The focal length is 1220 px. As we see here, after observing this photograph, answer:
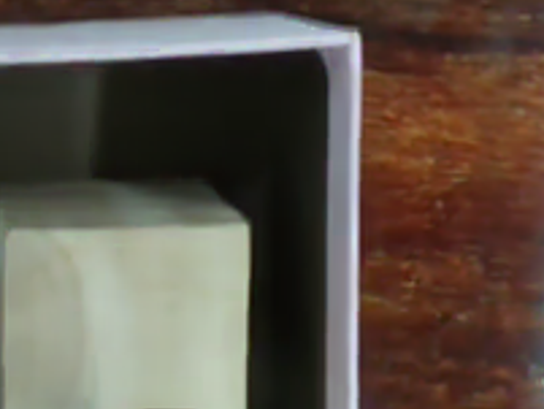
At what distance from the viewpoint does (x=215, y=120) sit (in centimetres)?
35.1

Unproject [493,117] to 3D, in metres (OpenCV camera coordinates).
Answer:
(0.064, -0.026, 0.375)

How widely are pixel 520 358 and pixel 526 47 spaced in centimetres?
9.5

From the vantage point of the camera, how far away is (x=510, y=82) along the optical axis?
374 millimetres

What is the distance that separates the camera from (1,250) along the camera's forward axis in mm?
298

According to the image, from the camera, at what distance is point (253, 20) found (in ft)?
1.070

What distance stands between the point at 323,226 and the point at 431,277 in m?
0.080

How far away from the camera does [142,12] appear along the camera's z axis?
1.123ft

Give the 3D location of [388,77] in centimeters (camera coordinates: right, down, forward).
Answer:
(3.3, -3.7, 36.4)

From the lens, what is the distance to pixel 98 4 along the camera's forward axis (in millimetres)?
338

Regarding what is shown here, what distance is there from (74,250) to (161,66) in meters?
0.078

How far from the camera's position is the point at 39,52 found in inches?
10.48

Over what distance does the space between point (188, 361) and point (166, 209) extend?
39 mm

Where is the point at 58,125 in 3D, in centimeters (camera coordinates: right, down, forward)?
(-6.0, -2.2, 34.0)

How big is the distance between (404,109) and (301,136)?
50 mm

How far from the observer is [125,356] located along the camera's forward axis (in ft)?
0.967

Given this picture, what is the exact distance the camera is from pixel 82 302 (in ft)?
0.950
